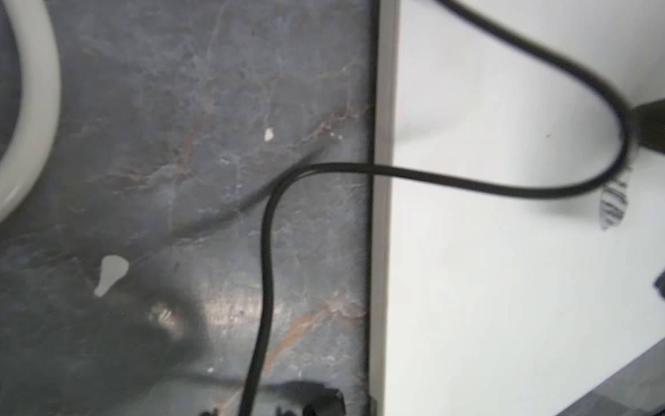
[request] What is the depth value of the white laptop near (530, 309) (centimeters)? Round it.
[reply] roughly 20 cm
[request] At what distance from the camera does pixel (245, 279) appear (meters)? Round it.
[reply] roughly 0.11 m
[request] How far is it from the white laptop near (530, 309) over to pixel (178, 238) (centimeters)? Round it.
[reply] roughly 17 cm
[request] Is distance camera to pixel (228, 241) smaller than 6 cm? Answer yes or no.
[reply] no
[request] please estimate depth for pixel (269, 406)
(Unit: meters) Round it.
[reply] roughly 0.13 m
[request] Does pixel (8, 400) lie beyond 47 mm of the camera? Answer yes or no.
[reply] yes
